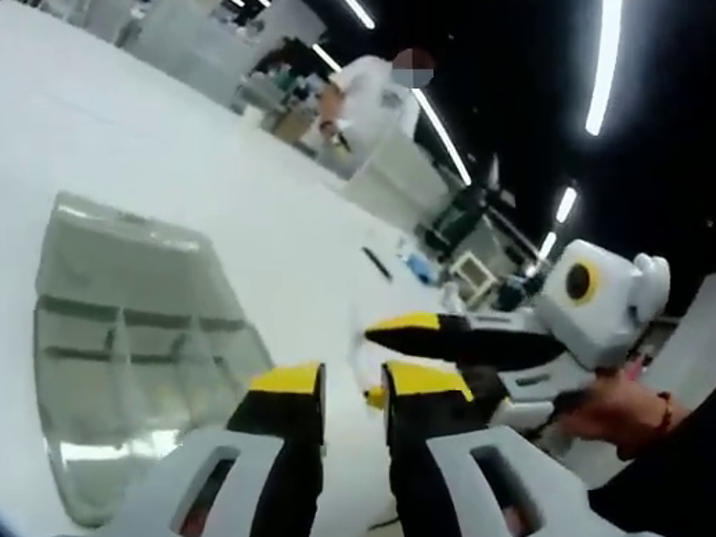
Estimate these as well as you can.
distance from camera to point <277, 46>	3603 millimeters.
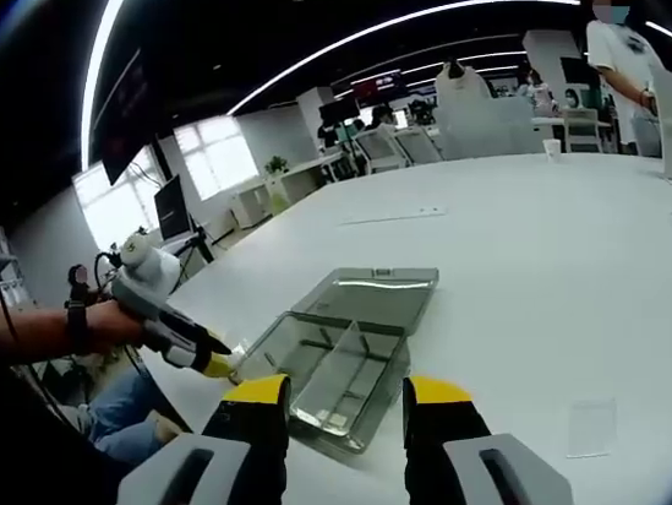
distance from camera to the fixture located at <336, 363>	236 millimeters.
